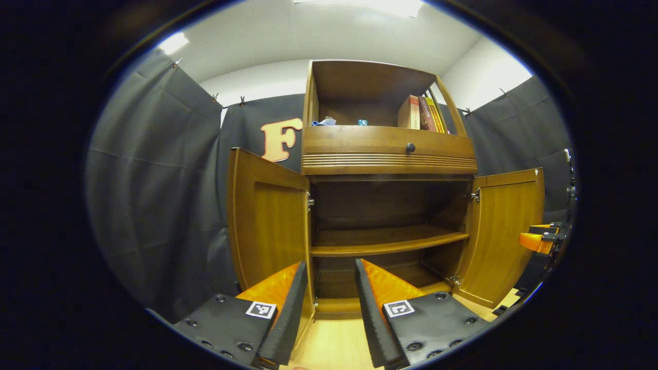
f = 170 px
Depth reading at the spot at pixel (460, 157)? -> 40.5 centimeters
Can you tell if the spot at pixel (241, 134) is closer to the camera than the spot at pixel (296, 76)? -> Yes
What's the depth of the spot at pixel (298, 204) in this frame? -> 38.1 centimeters
depth from camera for the spot at pixel (419, 238) -> 48.6 centimeters
What depth would a depth sensor at the camera report for the spot at pixel (436, 100)? -> 59.2 centimeters
distance camera the spot at pixel (337, 165) -> 41.6 centimeters
Calculate the distance from the spot at pixel (298, 204) to the spot at pixel (241, 134). -> 99.5 centimeters
